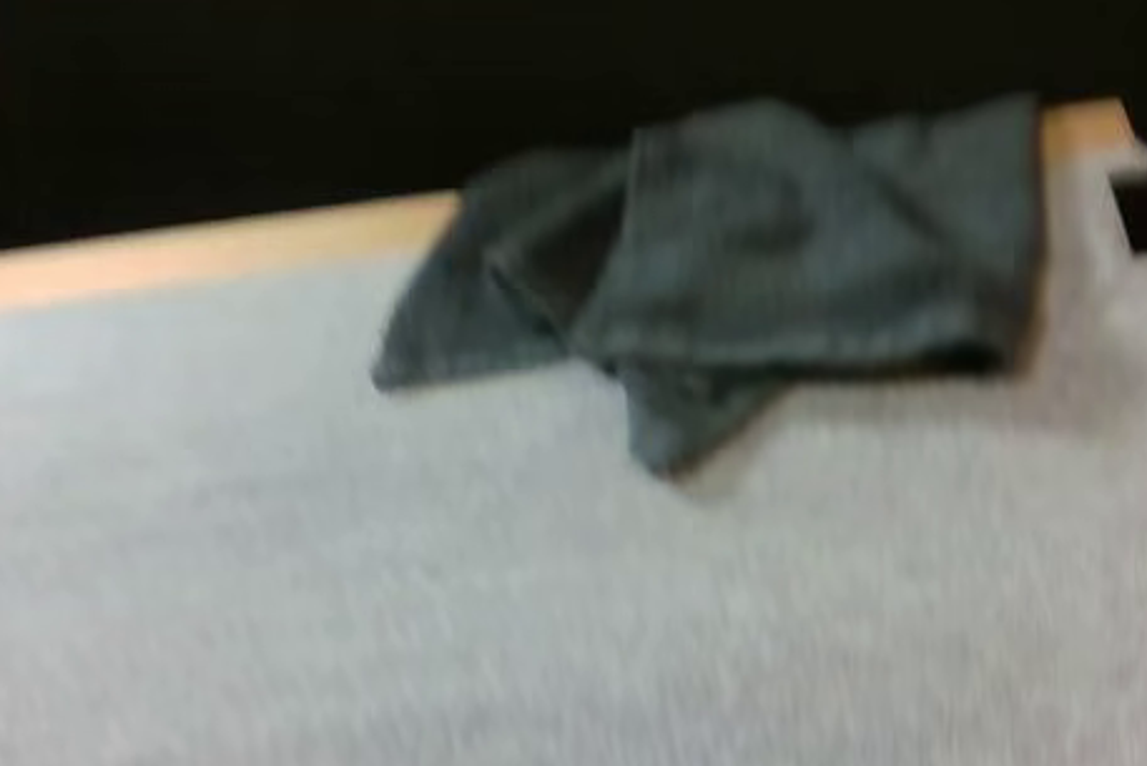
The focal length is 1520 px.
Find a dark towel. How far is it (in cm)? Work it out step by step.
Location: (734, 257)
Opposite edges: (374, 366), (1041, 209)
Size in the image = sqrt((1041 - 374)^2 + (366 - 209)^2) = 685 px
True size: about 28.0 cm
Distance = focal length * true size / size in the image = 1520 * 28.0 / 685 = 62.1 cm
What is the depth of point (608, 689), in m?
0.509
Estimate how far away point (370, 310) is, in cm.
67.4
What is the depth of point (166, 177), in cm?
119.3
